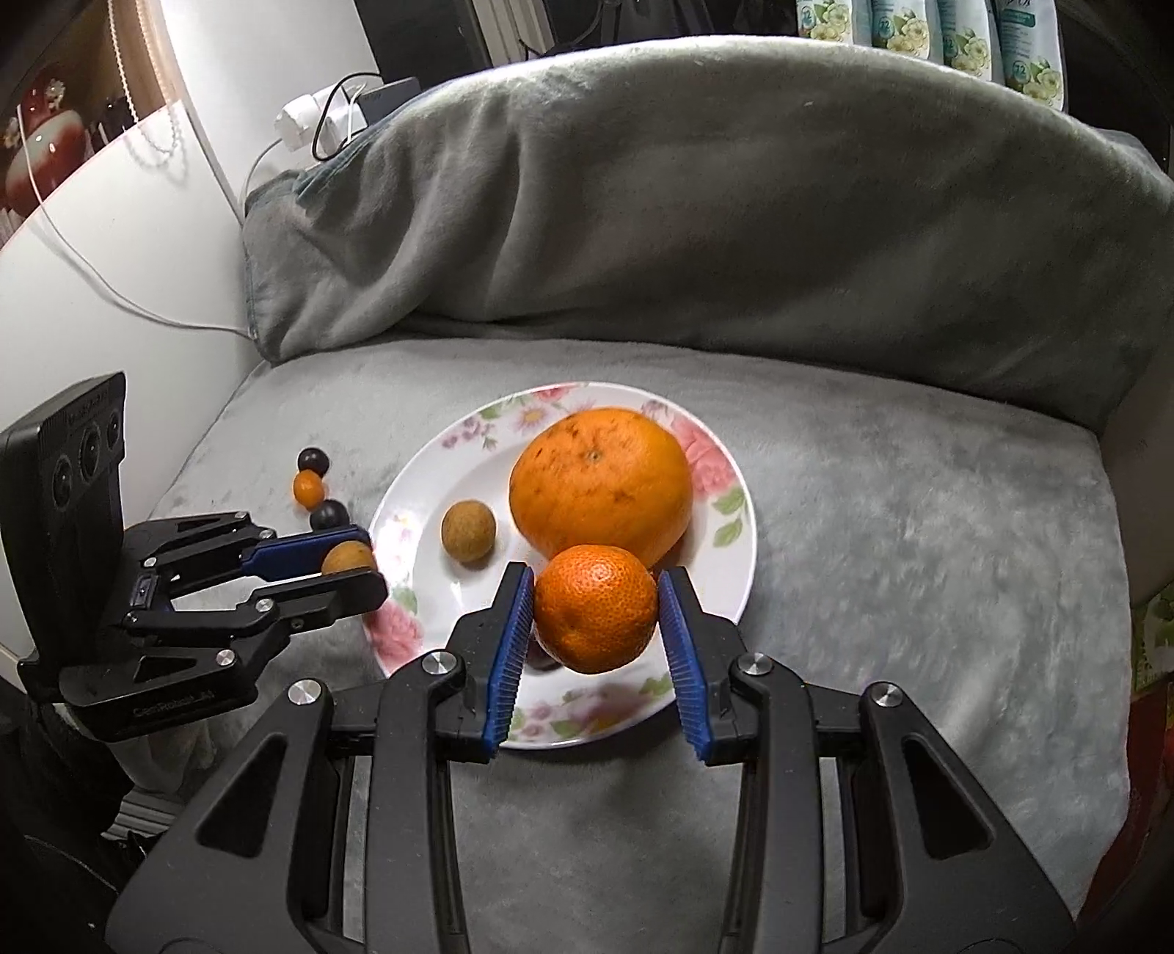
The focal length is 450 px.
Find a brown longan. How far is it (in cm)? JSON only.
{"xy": [467, 531], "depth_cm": 20.2}
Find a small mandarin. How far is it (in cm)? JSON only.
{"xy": [596, 607], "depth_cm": 11.0}
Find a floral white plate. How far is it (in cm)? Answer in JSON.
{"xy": [412, 557], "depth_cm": 20.6}
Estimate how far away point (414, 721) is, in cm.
6.1
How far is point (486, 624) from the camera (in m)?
0.09
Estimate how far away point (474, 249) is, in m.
0.28
